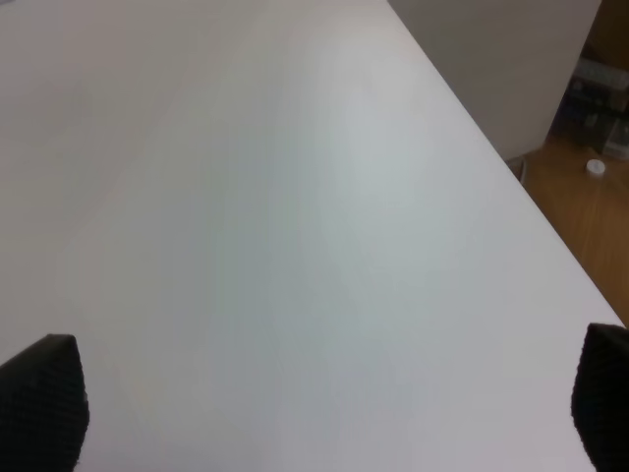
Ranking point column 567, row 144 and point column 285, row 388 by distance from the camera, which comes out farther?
point column 567, row 144
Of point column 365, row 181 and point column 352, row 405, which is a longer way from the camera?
point column 365, row 181
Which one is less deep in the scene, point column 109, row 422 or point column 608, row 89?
point column 109, row 422
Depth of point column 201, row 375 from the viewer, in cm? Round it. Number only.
35
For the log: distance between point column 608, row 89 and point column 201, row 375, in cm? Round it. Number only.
151
